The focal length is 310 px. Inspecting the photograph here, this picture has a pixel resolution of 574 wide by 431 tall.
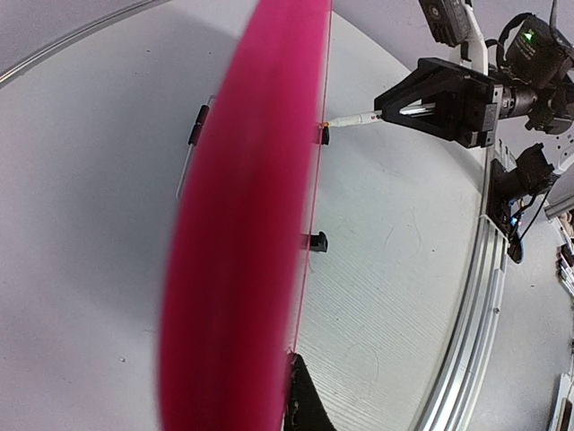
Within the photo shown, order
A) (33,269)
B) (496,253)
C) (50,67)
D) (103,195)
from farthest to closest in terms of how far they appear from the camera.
(496,253) > (50,67) > (103,195) > (33,269)

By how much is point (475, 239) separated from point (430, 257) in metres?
0.149

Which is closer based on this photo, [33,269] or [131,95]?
[33,269]

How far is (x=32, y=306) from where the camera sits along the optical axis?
21.3 centimetres

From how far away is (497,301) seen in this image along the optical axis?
41.2 centimetres

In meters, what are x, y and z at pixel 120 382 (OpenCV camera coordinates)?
(-0.143, 0.155, 0.220)

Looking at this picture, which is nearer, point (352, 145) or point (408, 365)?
point (408, 365)

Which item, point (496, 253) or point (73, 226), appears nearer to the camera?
point (73, 226)

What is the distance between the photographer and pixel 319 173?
1.292 feet

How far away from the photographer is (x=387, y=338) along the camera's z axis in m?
0.330

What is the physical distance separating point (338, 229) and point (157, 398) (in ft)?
0.899

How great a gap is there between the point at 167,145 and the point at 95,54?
203 mm

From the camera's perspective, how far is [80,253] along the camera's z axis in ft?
0.825

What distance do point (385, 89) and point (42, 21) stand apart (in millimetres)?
616

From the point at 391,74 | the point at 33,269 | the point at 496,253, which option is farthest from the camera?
the point at 391,74

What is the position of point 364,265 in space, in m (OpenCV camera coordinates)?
(0.104, 0.068, 0.361)

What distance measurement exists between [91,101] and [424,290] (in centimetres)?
50.6

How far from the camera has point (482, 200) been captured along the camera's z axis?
20.89 inches

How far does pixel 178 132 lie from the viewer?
34.4 centimetres

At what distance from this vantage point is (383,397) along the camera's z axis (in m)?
0.298

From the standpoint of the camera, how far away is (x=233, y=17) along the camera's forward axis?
481 millimetres

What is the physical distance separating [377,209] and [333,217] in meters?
0.076

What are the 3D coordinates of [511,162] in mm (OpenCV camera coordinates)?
(619, -127, 646)
